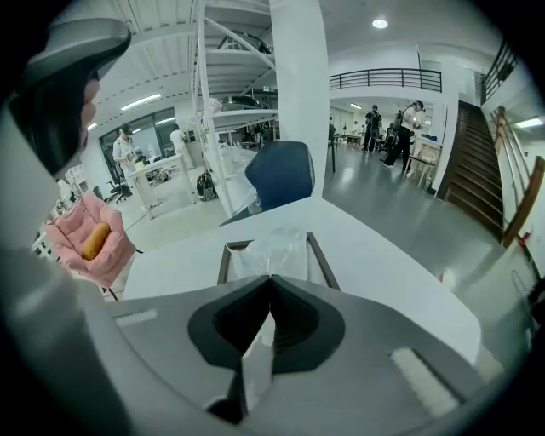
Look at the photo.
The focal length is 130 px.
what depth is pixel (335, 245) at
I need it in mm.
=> 259mm
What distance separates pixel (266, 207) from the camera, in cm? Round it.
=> 76cm
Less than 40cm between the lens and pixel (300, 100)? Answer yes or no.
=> No
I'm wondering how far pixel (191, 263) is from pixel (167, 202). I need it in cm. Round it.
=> 260cm
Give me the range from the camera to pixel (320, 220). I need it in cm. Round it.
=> 33cm
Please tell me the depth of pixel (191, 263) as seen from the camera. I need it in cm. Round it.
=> 24cm
